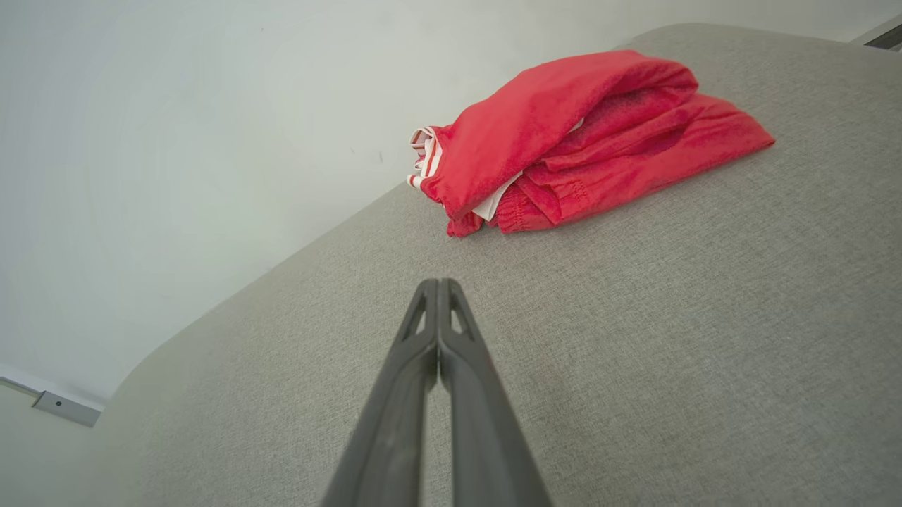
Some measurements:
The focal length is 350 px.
Query: distance camera the garment
Result: about 237 mm
Query: Check the length of the garment.
Result: about 198 mm
